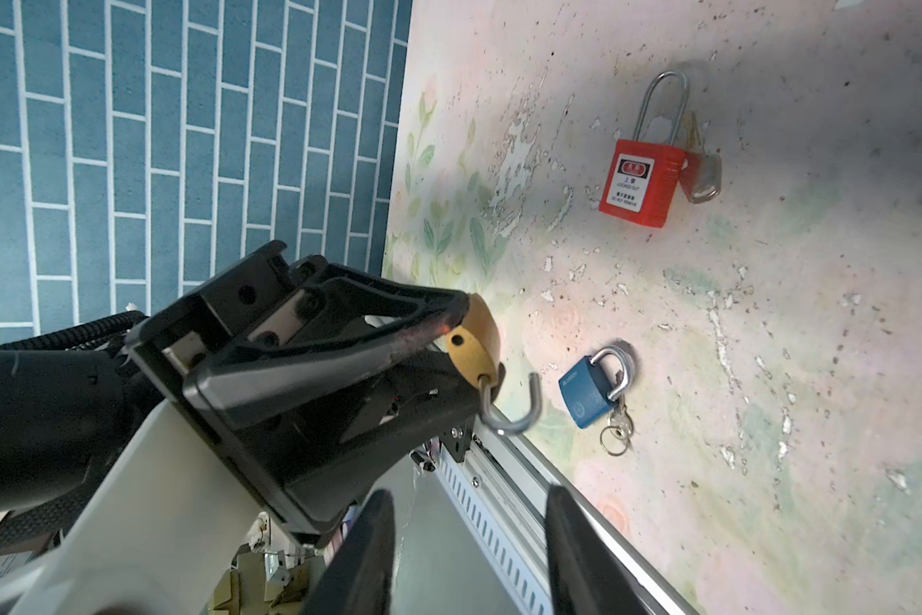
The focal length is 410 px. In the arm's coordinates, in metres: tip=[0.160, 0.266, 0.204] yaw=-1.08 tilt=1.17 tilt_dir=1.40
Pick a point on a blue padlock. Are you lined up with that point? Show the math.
Blue padlock: pixel (585, 386)
Going straight down, the gripper lands at: (831, 420)
Error right in the picture ≈ -0.133 m
Error up in the picture ≈ 0.001 m
Picture right, in the arm's axes = (cos(yaw), sin(yaw)) = (cos(-1.08), sin(-1.08)) = (0.471, -0.882)
Picture up, in the arm's axes = (-sin(yaw), cos(yaw)) = (0.882, 0.471)
Move = error right × picture right + error up × picture up = -0.133 × (0.471, -0.882) + 0.001 × (0.882, 0.471) = (-0.062, 0.118) m
Goal = tip + move = (0.160, 0.266) + (-0.062, 0.118) = (0.098, 0.384) m
Distance to move = √((-0.062)² + 0.118²) = 0.133 m
Lined up (within 0.02 m)? 0.133 ≥ 0.02, so no
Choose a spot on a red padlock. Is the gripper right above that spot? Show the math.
Red padlock: pixel (646, 165)
Going straight down, the gripper lands at: (831, 420)
Error right in the picture ≈ -0.067 m
Error up in the picture ≈ 0.130 m
Picture right, in the arm's axes = (cos(yaw), sin(yaw)) = (cos(-1.08), sin(-1.08)) = (0.471, -0.882)
Picture up, in the arm's axes = (-sin(yaw), cos(yaw)) = (0.882, 0.471)
Move = error right × picture right + error up × picture up = -0.067 × (0.471, -0.882) + 0.130 × (0.882, 0.471) = (0.083, 0.120) m
Goal = tip + move = (0.160, 0.266) + (0.083, 0.120) = (0.243, 0.386) m
Distance to move = √(0.083² + 0.120²) = 0.146 m
Lined up (within 0.02 m)? 0.146 ≥ 0.02, so no
